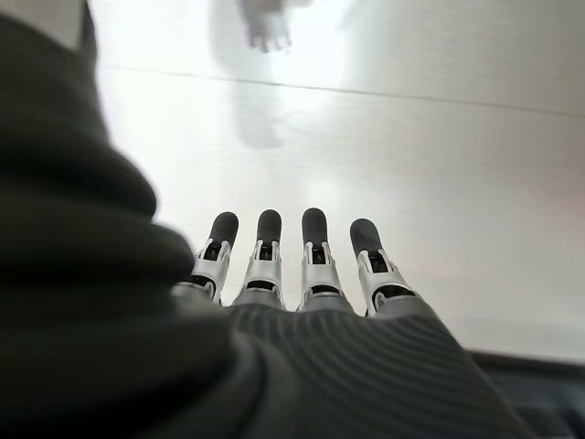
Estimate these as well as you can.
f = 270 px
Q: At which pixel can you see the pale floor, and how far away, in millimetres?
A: (384,137), 447mm
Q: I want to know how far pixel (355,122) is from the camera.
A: Roughly 439mm.
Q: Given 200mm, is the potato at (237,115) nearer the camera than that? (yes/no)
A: Not visible.
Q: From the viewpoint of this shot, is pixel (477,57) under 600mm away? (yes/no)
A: Yes.
